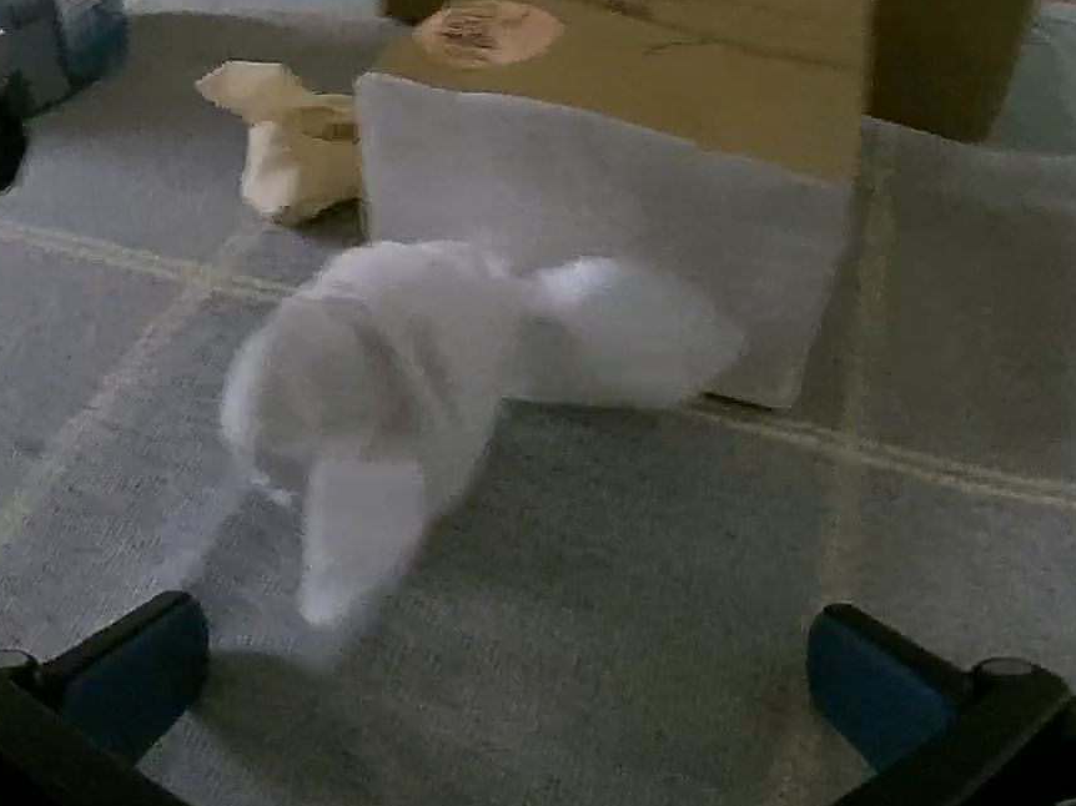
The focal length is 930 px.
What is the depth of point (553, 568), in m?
0.163
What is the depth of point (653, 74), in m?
0.169
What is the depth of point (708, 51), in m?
0.176
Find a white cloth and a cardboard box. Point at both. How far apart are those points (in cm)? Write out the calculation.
White cloth: at (531, 181), depth ≈ 17.0 cm
Cardboard box: at (725, 46), depth ≈ 17.9 cm
Gap across the image ≈ 5.2 cm
Depth gap = 17.9 − 17.0 = 0.9 cm
Straight-line distance = √(gap across the image² + depth gap²) = √(5.2² + 0.9²) = 5.3 cm
